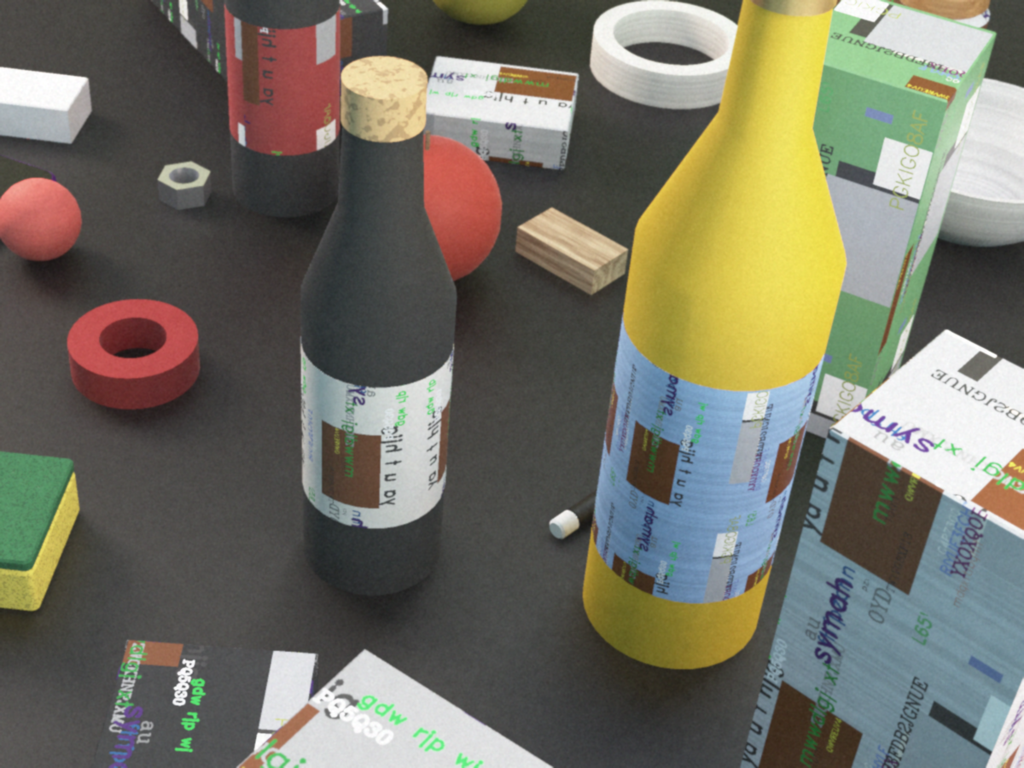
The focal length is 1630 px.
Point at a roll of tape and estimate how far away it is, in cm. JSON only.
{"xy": [138, 374], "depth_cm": 76.2}
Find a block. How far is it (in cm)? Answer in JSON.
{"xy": [571, 250], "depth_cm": 87.1}
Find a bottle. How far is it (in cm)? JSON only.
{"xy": [377, 349], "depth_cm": 60.6}
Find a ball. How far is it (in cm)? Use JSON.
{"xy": [39, 219], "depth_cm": 82.7}
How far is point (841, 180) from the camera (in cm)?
70.9
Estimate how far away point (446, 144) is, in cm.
83.5
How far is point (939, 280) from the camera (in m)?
0.90
